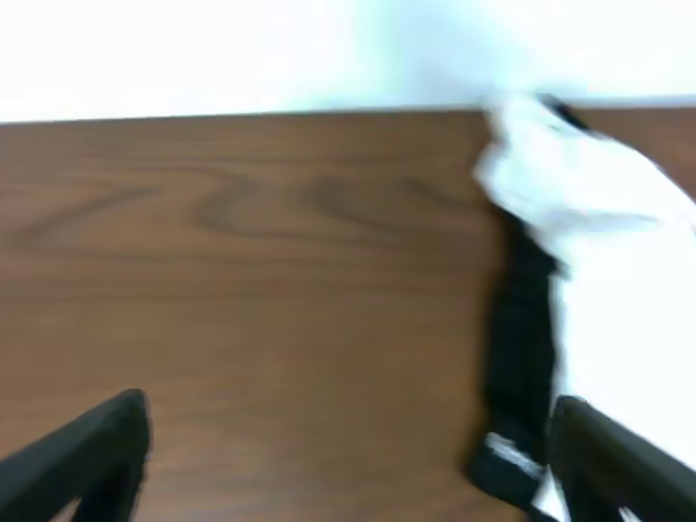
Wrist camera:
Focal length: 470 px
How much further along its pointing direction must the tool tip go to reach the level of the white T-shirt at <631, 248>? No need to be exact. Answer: 9 inches
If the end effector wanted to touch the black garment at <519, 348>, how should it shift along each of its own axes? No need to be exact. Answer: 5 inches to the right; 5 inches down; 8 inches forward
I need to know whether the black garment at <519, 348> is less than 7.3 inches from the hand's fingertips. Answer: no
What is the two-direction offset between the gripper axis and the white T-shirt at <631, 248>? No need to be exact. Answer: 7 inches to the right; 2 inches down
